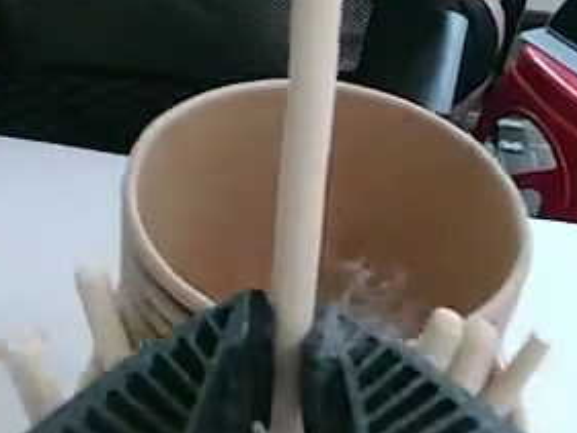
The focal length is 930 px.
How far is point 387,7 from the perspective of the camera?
0.58 meters

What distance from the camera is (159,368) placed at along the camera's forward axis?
4.63 inches

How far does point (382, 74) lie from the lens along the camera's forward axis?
62.0cm

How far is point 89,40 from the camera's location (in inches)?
26.04

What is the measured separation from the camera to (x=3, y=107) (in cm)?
71.5

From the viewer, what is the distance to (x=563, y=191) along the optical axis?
3.927ft

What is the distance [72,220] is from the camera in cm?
44.1

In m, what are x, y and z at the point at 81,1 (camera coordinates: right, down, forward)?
(-0.143, -0.149, 0.638)

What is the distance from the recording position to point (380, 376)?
0.12 metres

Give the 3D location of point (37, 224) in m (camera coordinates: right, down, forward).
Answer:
(-0.117, 0.004, 0.439)

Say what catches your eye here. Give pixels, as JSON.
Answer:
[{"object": "paper cup", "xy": [467, 214]}]
